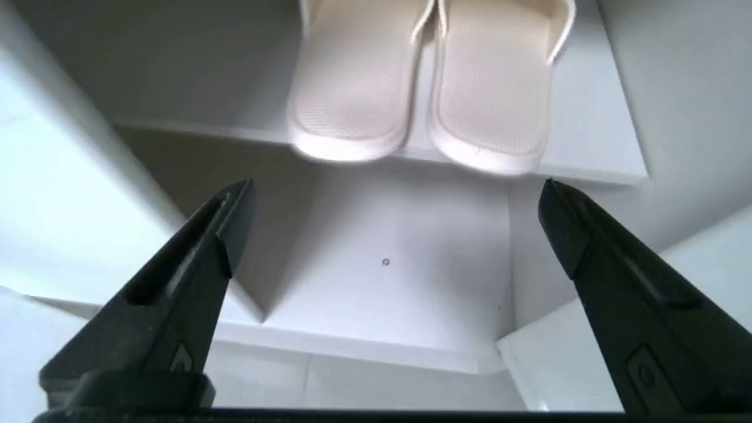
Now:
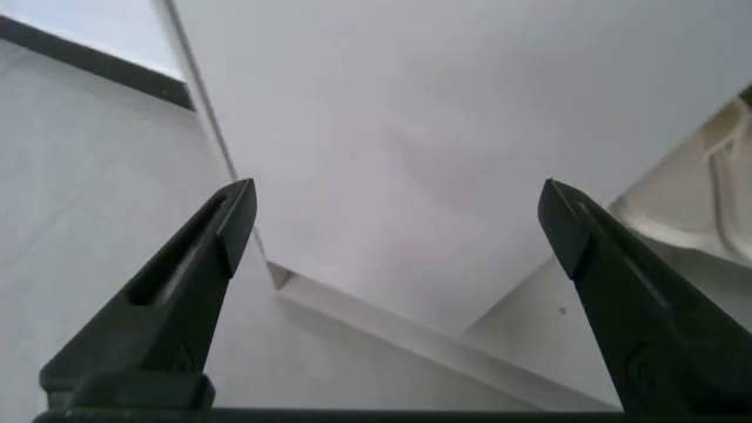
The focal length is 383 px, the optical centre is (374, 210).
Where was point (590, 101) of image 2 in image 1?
out of view
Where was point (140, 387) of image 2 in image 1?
on the gripper
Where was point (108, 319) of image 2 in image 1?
on the gripper
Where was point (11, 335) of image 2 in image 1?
out of view
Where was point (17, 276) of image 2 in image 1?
out of view
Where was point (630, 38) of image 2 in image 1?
out of view
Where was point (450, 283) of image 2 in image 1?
hidden
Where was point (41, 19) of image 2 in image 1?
out of view
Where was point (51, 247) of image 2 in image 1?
out of view
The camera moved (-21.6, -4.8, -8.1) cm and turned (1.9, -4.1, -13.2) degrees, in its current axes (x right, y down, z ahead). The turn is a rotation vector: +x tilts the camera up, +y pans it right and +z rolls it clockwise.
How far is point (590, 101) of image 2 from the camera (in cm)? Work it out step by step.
Match in image 1: out of view, so can't triangulate
Estimated depth ≈ 18.1 cm
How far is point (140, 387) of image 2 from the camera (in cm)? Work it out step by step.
Match in image 1: it moves with the camera, so can't triangulate
Estimated depth ≈ 5.8 cm
